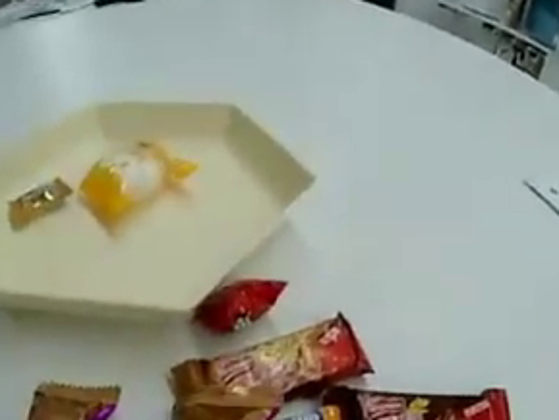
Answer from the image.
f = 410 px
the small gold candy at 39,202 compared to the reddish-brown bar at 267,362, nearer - The reddish-brown bar
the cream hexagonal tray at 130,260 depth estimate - 8.2 inches
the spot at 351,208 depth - 10.8 inches
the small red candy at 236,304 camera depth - 6.9 inches
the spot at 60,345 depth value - 6.6 inches
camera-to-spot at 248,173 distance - 10.9 inches
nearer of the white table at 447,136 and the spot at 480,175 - The spot at 480,175
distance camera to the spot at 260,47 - 22.4 inches
